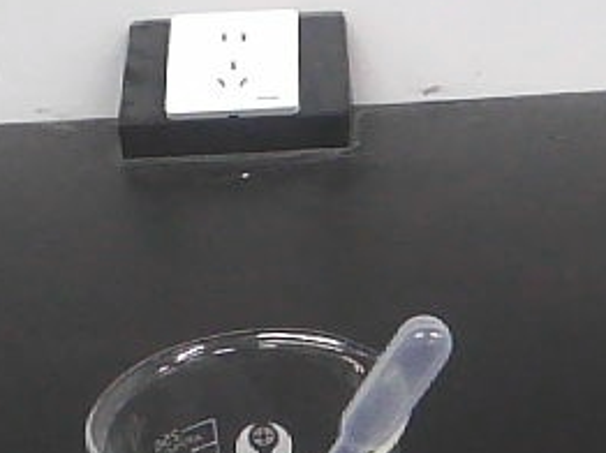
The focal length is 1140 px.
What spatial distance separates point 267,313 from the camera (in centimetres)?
52.3

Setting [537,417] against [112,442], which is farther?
[537,417]

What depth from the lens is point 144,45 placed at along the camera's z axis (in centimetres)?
76.9

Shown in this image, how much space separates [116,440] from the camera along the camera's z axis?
0.270m

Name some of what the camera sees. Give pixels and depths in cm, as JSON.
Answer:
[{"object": "plastic dropper", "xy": [382, 398], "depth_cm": 25.1}]

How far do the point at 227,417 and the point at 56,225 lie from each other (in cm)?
37.0

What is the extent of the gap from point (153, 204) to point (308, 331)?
0.191m

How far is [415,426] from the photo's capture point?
16.78 inches

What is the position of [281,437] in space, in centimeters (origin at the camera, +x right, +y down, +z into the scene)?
(-0.6, 5.6, 29.9)

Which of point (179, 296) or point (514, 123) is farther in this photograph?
point (514, 123)

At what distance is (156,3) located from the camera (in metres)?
0.784

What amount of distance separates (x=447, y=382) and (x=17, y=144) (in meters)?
0.423

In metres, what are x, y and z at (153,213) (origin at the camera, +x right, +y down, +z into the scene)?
(-0.083, -0.007, 0.647)

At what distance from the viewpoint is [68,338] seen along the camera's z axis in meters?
0.520

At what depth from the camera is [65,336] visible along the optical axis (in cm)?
52.0

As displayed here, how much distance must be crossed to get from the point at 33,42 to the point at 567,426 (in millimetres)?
515

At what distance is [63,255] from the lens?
604 mm

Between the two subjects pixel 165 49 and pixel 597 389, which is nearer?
pixel 597 389
